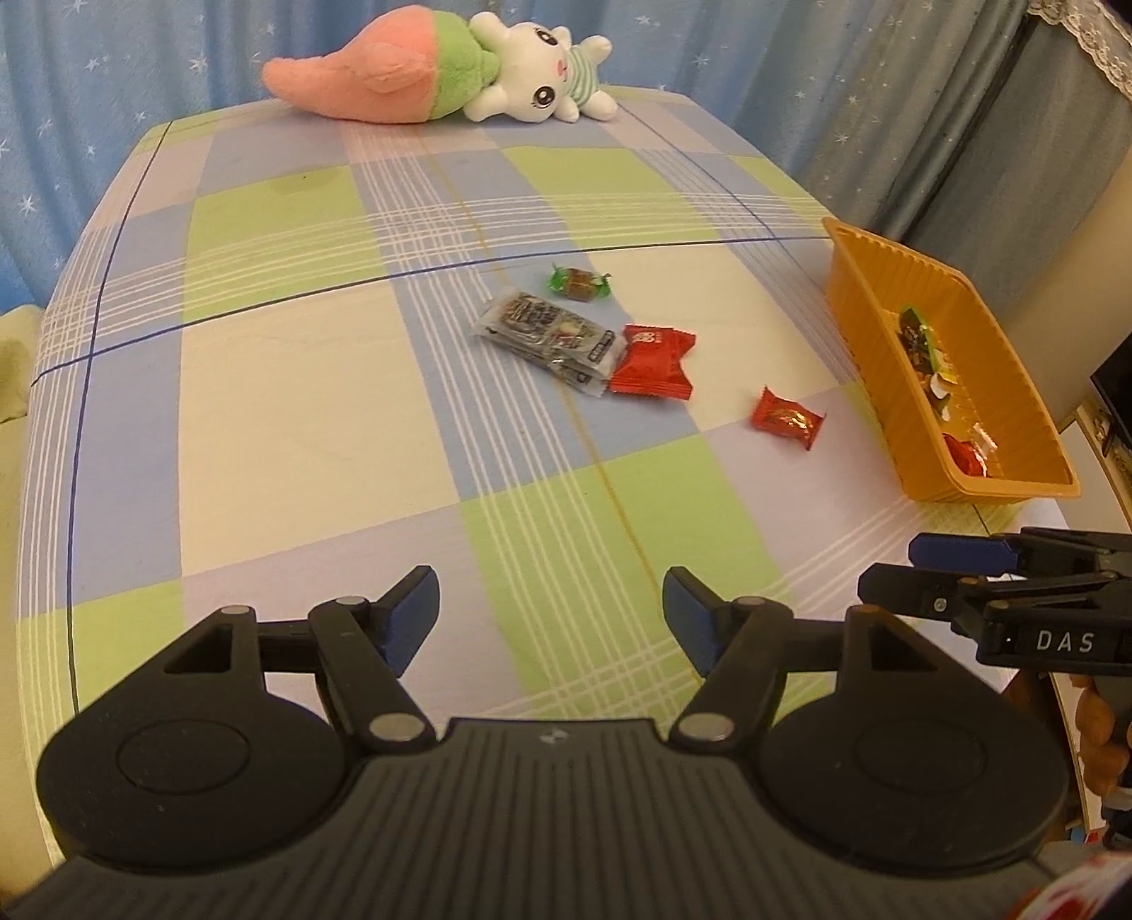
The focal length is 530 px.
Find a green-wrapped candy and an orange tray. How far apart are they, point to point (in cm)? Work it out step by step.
Green-wrapped candy: at (581, 282), depth ~ 34.5 cm
Orange tray: at (859, 298), depth ~ 35.5 cm
Gap across the image ~ 22.2 cm
Depth gap = 35.5 - 34.5 = 1.0 cm
Distance = sqrt(gap across the image**2 + depth gap**2) = sqrt(22.2**2 + 1.0**2) = 22.2 cm
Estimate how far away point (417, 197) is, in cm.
38.9
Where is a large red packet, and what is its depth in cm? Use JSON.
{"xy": [654, 361], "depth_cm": 30.2}
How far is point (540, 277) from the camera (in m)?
0.359
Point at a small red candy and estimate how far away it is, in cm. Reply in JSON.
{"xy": [786, 418], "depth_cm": 30.9}
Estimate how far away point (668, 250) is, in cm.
40.9
